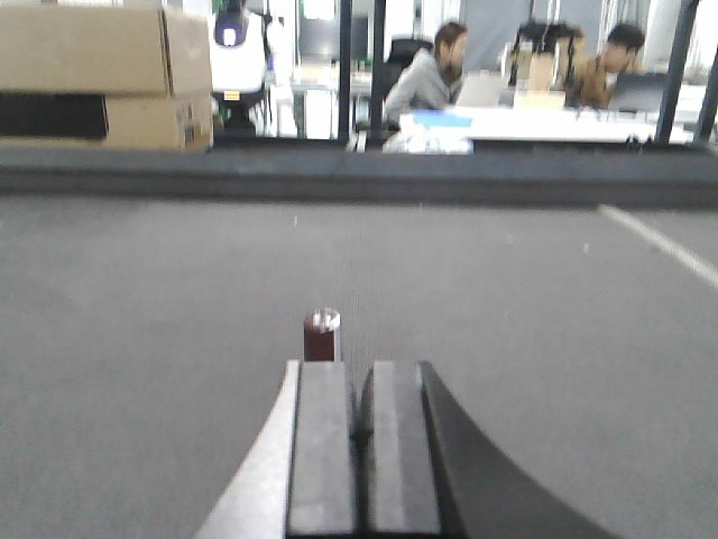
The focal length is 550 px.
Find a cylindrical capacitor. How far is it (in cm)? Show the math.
Location: (322, 334)
Endpoints: (304, 334), (339, 334)
Size in pixels = 339 - 304 = 35 px
Real size ≈ 2.7 cm
Depth = focal length · real size / size in pixels = 550 · 2.7 / 35 = 42.4 cm
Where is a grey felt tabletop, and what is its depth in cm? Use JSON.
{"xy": [135, 293], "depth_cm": 57.2}
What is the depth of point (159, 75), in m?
0.89
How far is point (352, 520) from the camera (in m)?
0.08
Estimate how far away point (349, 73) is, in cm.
183.9
